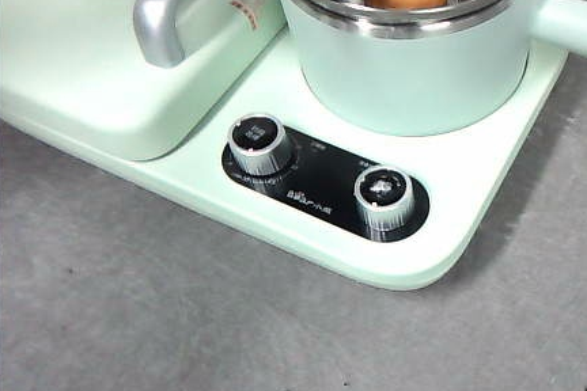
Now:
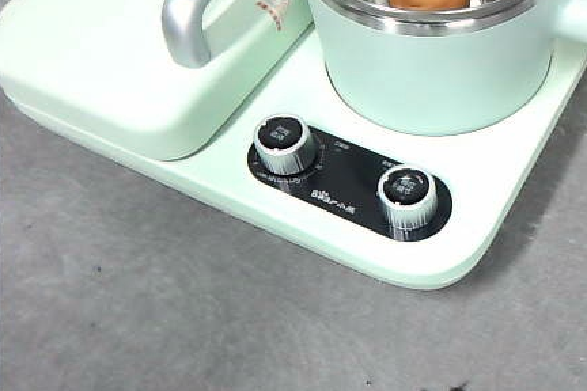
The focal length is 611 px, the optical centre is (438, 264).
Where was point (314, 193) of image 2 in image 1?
[290, 194]
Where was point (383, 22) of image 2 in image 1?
[358, 25]
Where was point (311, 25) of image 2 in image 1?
[286, 25]
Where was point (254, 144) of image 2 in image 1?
[229, 144]
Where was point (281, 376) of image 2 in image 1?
[258, 379]
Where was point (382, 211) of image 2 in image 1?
[359, 211]
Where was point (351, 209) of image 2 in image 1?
[327, 210]
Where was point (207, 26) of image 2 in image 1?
[179, 25]
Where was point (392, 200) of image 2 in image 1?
[368, 200]
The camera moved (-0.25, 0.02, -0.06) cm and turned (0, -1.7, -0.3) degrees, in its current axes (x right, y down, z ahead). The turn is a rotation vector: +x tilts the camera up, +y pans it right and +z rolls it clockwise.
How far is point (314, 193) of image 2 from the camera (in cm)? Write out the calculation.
In image 1: (290, 194)
Lens distortion: small
Corrected for the turn = (290, 194) rotated by (0, 1.7, 0.3) degrees = (309, 194)
Disparity in x = 309 − 314 = -5 px, too small to triangulate
Estimated depth ≈ 36.5 cm
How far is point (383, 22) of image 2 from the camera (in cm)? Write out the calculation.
In image 1: (358, 25)
Lens distortion: small
Corrected for the turn = (358, 25) rotated by (0, 1.7, 0.3) degrees = (378, 25)
Disparity in x = 378 − 383 = -5 px, too small to triangulate
Estimated depth ≈ 31.6 cm
